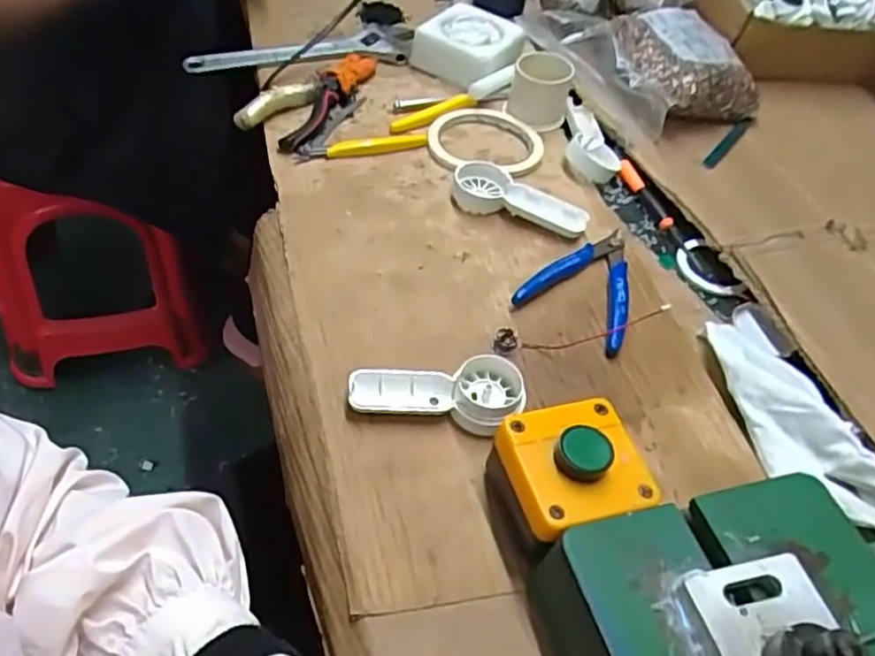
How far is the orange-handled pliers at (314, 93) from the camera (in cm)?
64.7
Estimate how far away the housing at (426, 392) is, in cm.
44.6
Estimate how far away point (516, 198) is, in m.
0.556
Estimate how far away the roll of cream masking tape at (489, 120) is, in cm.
62.2
